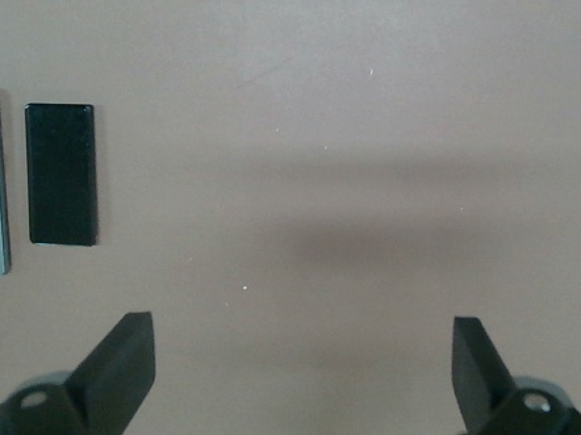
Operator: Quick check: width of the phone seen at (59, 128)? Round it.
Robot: 7 centimeters
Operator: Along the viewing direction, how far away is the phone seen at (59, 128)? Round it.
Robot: 55 centimeters
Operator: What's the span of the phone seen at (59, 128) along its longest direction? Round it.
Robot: 15 centimeters
